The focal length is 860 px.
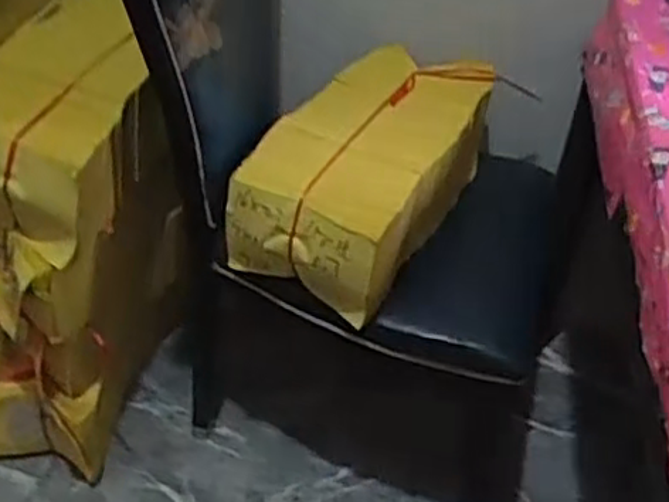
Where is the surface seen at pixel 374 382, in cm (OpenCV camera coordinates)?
(7.7, 25.0, 163.5)

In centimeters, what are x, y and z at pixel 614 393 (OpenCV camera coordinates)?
(54.5, 27.7, 168.5)

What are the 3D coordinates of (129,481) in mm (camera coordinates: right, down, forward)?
(-359, 404, 1490)

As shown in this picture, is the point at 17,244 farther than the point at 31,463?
No

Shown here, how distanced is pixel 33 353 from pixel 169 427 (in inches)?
12.14

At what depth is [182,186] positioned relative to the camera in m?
1.324

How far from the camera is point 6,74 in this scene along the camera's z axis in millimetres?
1318

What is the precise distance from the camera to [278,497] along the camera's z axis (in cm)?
147.2

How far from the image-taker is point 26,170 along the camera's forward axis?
3.850 feet

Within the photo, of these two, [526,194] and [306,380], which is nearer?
[526,194]

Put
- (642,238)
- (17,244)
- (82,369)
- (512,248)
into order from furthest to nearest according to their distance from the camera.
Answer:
(512,248) → (82,369) → (17,244) → (642,238)

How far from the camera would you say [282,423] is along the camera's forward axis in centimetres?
170.9

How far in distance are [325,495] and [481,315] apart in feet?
1.565

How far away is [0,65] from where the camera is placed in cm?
131.9

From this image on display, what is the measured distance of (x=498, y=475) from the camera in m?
1.706

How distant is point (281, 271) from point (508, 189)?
445 mm

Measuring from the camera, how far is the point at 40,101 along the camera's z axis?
1.334 metres

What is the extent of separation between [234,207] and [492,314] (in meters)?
0.698

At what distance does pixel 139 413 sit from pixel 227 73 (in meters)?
0.663

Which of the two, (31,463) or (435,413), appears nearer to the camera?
(31,463)

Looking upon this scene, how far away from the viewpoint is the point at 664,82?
105.3 cm

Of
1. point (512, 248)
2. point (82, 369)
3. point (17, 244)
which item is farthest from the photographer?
point (512, 248)

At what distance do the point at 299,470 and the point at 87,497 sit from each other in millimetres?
369
